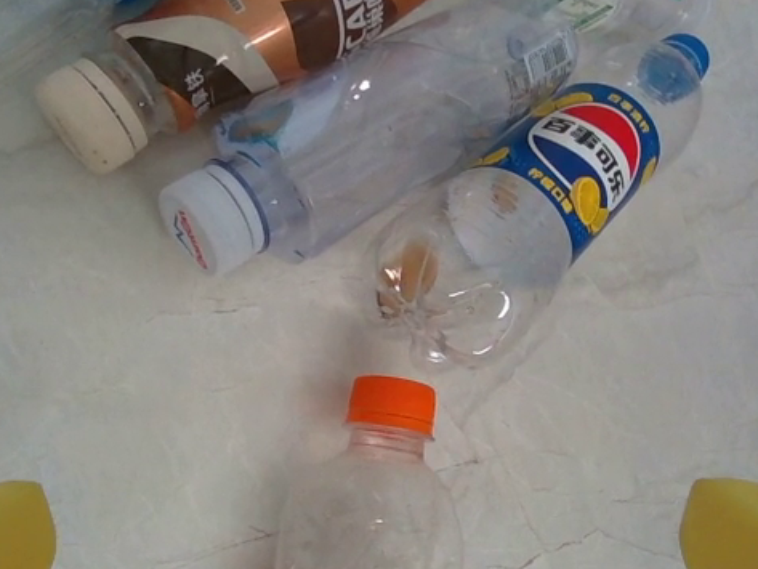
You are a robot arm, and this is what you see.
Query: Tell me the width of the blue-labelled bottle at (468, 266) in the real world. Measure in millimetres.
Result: 53
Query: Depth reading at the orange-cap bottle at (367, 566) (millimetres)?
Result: 188
